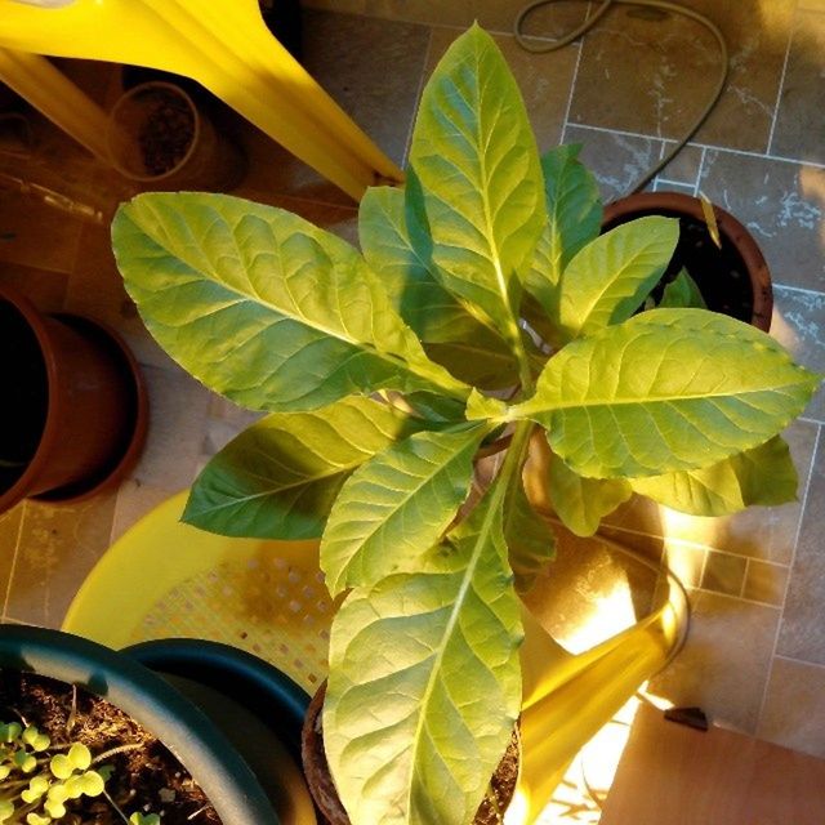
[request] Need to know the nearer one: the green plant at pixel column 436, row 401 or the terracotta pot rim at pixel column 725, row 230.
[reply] green plant
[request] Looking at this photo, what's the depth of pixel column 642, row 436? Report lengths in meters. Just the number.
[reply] 1.04
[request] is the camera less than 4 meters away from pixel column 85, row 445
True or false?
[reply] true
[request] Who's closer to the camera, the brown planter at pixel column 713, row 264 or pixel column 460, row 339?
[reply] pixel column 460, row 339
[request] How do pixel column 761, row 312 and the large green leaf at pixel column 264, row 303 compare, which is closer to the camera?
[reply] large green leaf at pixel column 264, row 303
